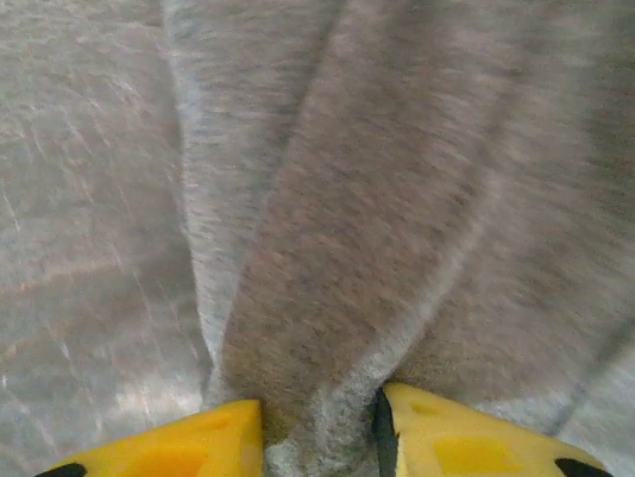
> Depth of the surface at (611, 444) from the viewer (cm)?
12.2 centimeters or so.
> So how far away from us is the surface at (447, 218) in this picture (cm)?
10.8 centimeters from the camera.
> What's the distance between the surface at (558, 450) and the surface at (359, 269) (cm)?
Around 5.2 centimeters.
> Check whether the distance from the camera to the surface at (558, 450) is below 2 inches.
no
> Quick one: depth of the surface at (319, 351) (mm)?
About 104 millimeters.
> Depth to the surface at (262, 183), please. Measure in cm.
Depth: 10.5 centimeters.
